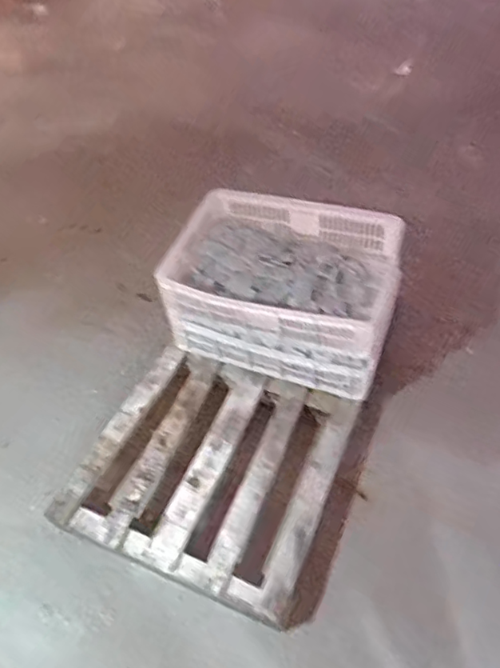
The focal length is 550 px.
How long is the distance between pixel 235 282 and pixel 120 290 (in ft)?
1.51

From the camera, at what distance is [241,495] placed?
1.21 metres

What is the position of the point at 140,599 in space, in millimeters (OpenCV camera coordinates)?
(-217, 531, 1169)

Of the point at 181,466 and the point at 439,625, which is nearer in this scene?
the point at 439,625

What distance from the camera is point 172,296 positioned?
4.099 ft

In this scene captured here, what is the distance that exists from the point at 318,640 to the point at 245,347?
0.60 metres

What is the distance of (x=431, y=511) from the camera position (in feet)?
3.99

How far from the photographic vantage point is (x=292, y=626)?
1115 millimetres

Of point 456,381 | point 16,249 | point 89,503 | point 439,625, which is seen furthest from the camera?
point 16,249

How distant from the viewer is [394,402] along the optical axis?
1269mm

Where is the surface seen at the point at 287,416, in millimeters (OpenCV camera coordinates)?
(88, 185, 1262)

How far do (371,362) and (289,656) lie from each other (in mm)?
587

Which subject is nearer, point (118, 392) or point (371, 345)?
point (371, 345)

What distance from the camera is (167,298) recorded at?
4.157ft

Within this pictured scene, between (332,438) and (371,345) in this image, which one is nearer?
(371,345)

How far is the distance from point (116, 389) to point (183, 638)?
576 millimetres

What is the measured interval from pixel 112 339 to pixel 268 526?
64.7cm

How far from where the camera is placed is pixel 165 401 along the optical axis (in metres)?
1.34

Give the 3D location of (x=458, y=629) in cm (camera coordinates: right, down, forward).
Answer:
(39.0, 54.6, 104.2)

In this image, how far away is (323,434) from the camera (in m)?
1.30

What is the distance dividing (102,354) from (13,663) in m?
0.68

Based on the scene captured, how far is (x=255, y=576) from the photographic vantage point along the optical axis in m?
1.17

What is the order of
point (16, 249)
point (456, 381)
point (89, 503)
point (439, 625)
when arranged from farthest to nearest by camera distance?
point (16, 249), point (456, 381), point (89, 503), point (439, 625)
